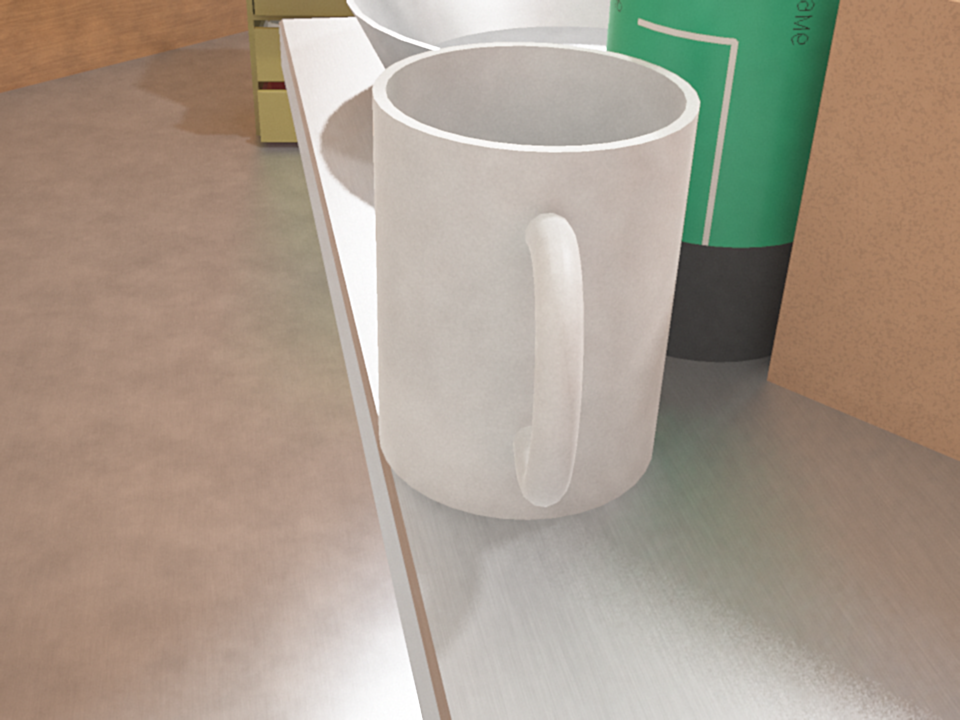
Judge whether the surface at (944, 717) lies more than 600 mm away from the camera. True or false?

false

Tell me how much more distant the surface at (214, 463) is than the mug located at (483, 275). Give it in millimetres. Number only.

1146

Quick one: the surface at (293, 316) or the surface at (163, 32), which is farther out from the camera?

surface at (163, 32)

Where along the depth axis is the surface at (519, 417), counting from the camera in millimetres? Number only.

277

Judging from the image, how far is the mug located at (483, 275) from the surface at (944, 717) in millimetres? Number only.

136

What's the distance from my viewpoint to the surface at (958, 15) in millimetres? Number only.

275

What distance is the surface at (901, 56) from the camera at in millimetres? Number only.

288

